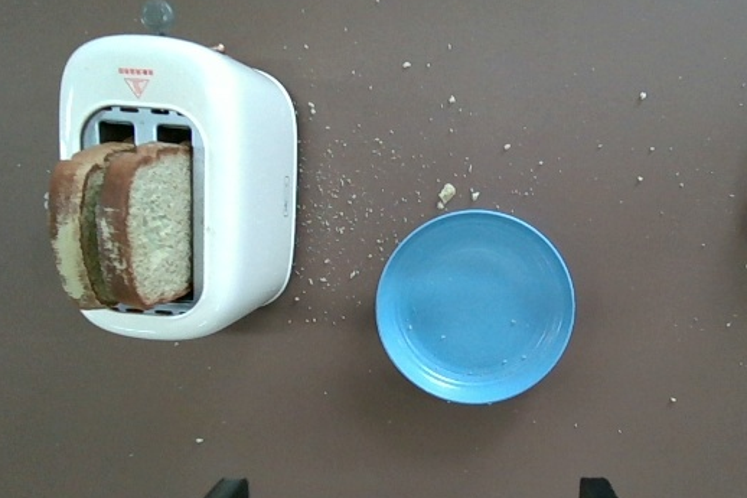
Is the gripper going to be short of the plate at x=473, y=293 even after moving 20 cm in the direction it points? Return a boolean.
True
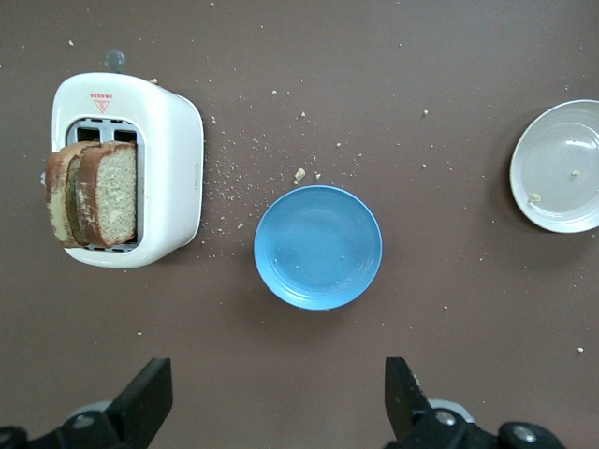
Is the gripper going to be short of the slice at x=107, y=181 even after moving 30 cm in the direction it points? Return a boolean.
False
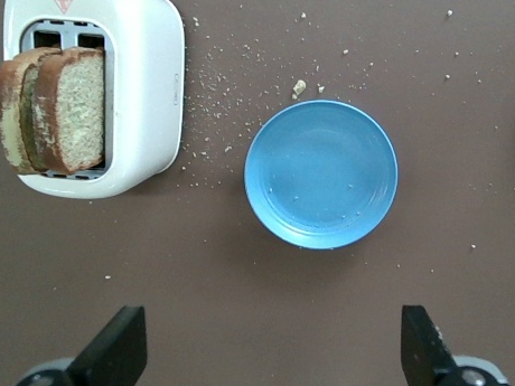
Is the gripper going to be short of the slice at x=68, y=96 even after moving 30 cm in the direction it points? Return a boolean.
False
